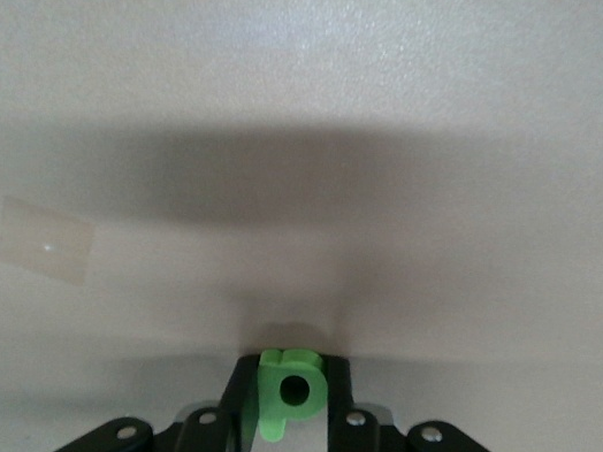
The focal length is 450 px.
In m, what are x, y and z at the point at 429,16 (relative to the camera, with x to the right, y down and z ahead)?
(0.037, -0.061, 0.127)

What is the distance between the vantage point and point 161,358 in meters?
0.161

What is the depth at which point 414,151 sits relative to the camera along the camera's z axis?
13.7cm

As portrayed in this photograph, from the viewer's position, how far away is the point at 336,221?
14.4 centimetres

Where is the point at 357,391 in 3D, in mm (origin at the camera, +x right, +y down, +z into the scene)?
(20, 60, 161)

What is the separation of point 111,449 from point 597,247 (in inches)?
6.03

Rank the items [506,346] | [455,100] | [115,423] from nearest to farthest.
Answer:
[115,423] → [455,100] → [506,346]

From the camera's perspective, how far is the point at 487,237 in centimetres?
14.3

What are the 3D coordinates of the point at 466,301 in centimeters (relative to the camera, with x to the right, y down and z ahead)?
(5.6, 2.6, 14.9)

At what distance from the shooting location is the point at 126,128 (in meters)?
0.140

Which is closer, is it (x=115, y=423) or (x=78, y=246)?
(x=115, y=423)

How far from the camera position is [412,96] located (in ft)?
0.435

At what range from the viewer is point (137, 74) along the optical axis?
0.136 metres

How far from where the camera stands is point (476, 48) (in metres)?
0.128

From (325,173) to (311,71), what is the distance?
0.031 m

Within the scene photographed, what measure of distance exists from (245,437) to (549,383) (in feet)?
0.357

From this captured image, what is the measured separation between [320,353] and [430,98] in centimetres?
9.3

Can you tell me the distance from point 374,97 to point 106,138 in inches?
3.30

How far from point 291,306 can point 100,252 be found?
2.61 inches

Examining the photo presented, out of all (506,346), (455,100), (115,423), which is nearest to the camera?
(115,423)

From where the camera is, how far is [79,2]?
131mm

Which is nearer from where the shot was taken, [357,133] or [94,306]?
[357,133]

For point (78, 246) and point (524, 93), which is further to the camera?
point (78, 246)
